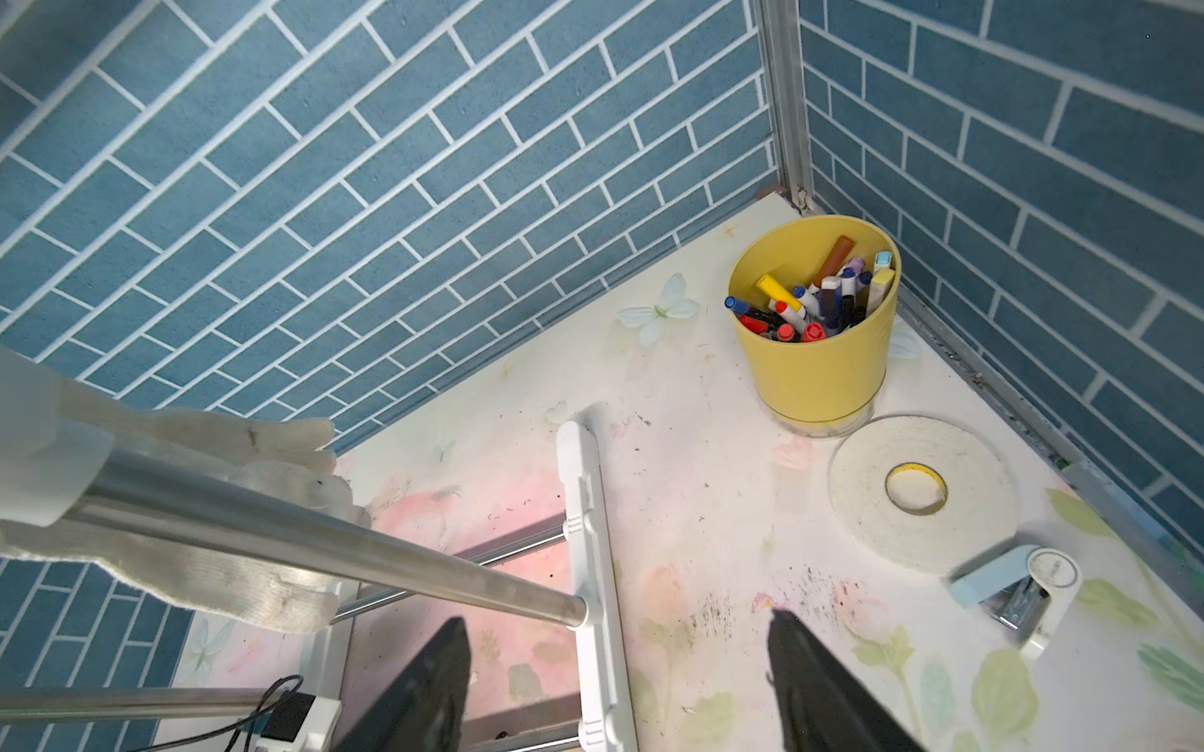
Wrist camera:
> If the yellow cup at (817,382) is your reference, is the white tape roll at (959,515) up or down in this image?
A: down B: up
A: down
> I'm curious, is the white tape roll at (959,515) narrower than 27 centimeters?
A: No B: Yes
B: Yes
